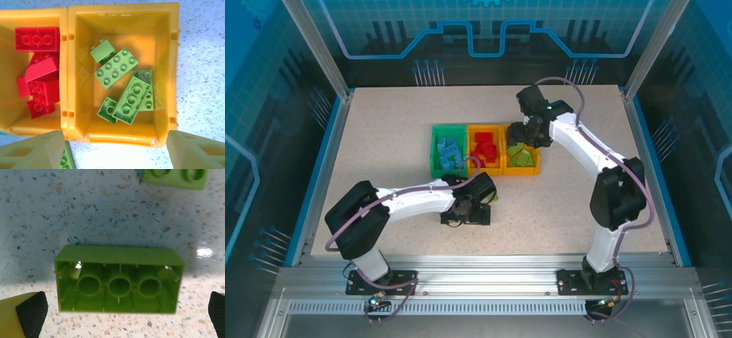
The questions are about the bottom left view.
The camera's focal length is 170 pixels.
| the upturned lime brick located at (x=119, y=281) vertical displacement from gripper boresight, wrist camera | up 0.9 centimetres |
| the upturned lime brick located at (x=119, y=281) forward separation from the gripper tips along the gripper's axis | 0.7 centimetres |
